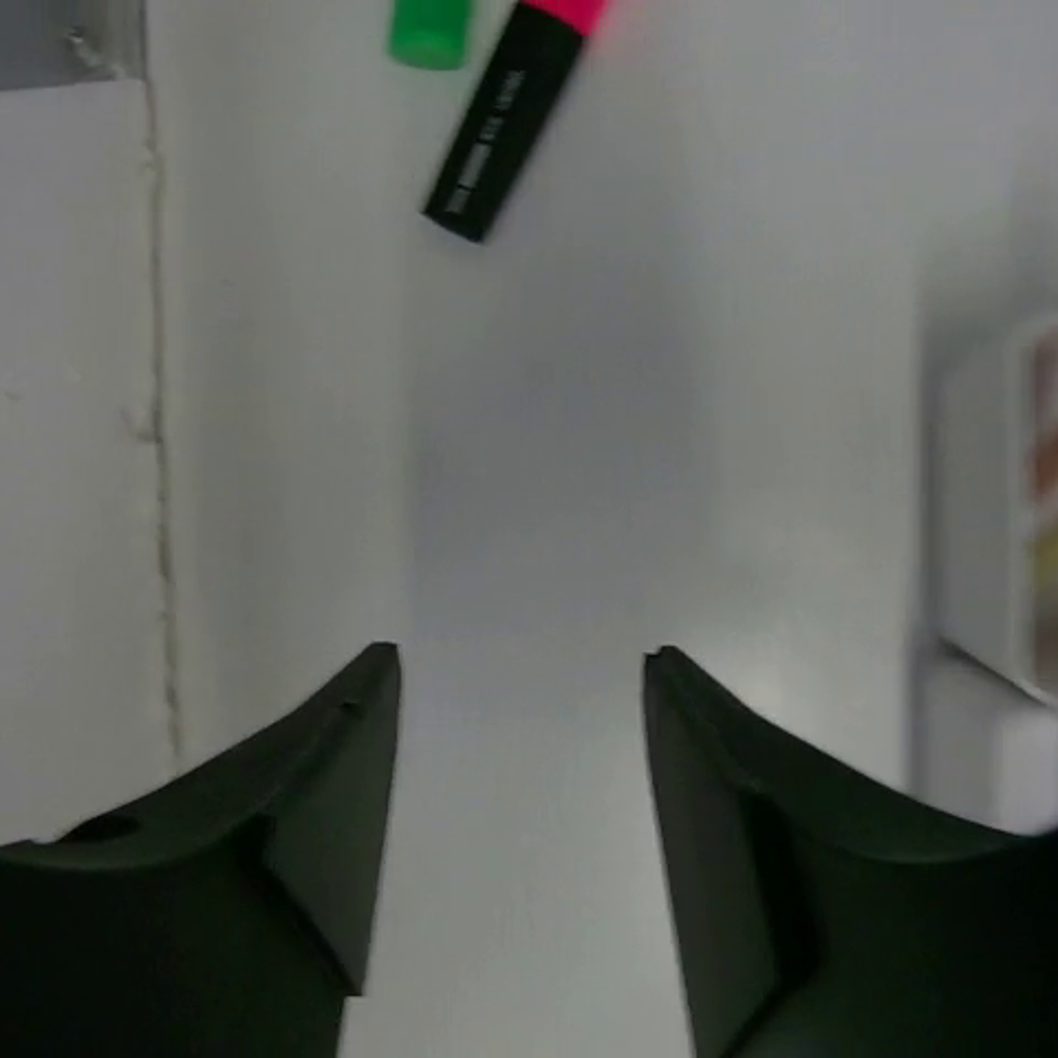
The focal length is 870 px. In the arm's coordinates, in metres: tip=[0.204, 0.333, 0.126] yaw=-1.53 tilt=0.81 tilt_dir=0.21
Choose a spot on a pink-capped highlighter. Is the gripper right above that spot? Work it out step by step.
Pink-capped highlighter: at (532, 65)
Going straight down, the gripper lands at: (600, 576)
Offset right in the picture ≈ -0.020 m
Offset up in the picture ≈ 0.162 m
Picture right, in the arm's axes = (cos(yaw), sin(yaw)) = (cos(-1.53), sin(-1.53)) = (0.041, -0.999)
Picture up, in the arm's axes = (-sin(yaw), cos(yaw)) = (0.999, 0.041)
Move = offset right × picture right + offset up × picture up = -0.020 × (0.041, -0.999) + 0.162 × (0.999, 0.041) = (0.161, 0.027) m
New position = tip + move = (0.204, 0.333) + (0.161, 0.027) = (0.365, 0.360) m
Distance to move = √(0.161² + 0.027²) = 0.163 m
Lined up (within 0.02 m)? 0.163 ≥ 0.02, so no
